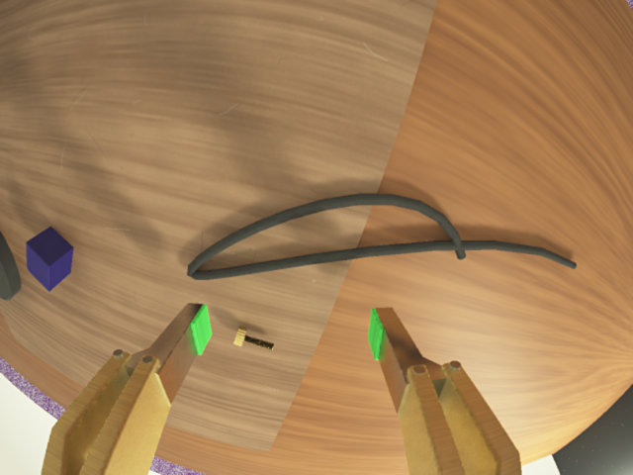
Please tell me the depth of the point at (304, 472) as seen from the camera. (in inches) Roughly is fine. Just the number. 12
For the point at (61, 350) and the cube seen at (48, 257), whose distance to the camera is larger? point at (61, 350)
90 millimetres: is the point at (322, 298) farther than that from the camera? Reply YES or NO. YES.
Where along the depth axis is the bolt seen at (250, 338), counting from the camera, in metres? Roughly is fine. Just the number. 0.16
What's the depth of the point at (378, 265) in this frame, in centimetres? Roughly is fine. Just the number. 14
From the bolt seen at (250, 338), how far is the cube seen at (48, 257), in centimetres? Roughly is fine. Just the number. 15
